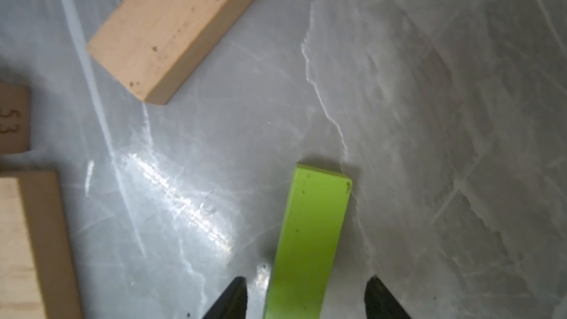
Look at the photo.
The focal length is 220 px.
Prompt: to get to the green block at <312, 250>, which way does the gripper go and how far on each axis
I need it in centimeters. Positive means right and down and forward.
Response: 0.3, -1.4, 0.7

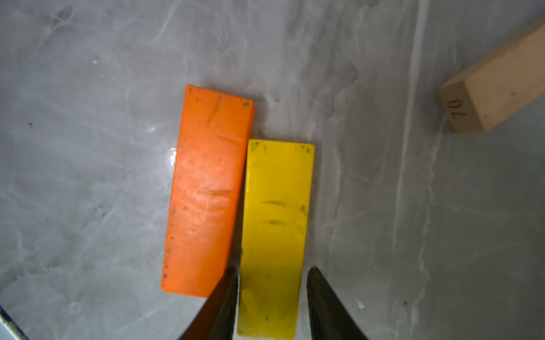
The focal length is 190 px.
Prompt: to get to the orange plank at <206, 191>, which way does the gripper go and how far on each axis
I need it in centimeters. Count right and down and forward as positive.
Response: -2.9, -4.2, 0.8

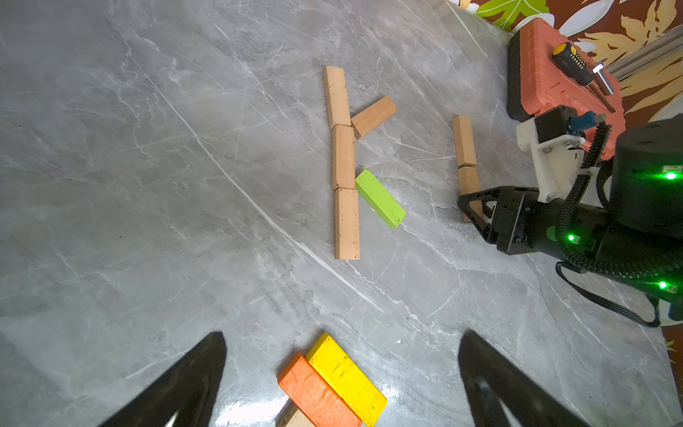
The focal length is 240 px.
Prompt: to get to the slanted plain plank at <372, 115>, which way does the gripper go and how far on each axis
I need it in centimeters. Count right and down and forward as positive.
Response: 4.4, -5.0, 27.2

